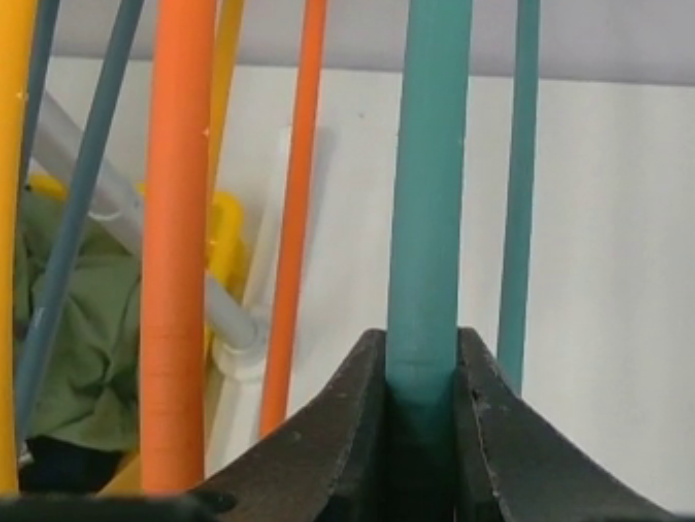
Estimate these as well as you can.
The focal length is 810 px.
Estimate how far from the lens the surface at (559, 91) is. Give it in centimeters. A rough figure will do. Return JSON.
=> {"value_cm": 66}
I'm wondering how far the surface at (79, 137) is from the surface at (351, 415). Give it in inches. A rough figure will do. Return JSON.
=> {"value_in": 11}
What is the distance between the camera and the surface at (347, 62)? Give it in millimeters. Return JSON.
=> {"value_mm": 711}
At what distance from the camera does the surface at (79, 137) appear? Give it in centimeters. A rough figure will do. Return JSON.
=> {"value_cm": 34}
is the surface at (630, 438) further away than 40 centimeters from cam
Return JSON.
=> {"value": true}
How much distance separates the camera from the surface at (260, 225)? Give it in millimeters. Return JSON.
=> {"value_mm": 650}
